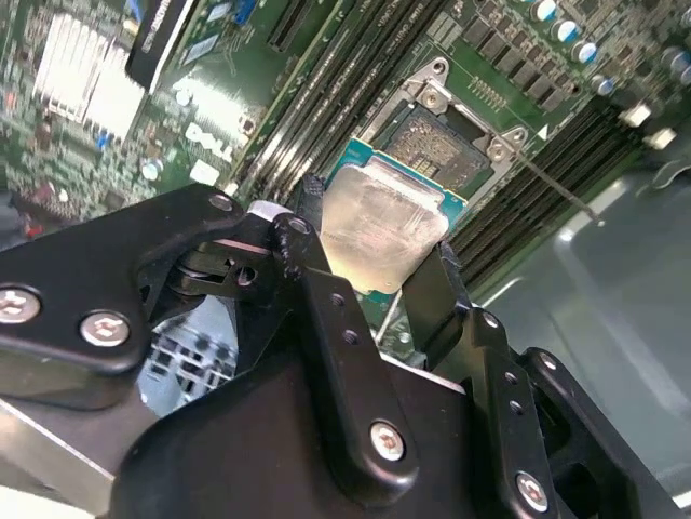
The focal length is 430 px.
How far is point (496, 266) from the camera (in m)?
0.267
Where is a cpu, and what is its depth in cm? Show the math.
Pixel: (384, 215)
Edge pixels: (323, 194), (426, 254)
Span in the image = √((426 − 323)² + (254 − 194)²) = 119 px
Physical span ≈ 4.2 cm
Depth = focal length × physical span / span in the image = 430 × 4.2 / 119 = 15.2 cm
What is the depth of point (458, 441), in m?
0.078
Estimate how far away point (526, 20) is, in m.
0.190
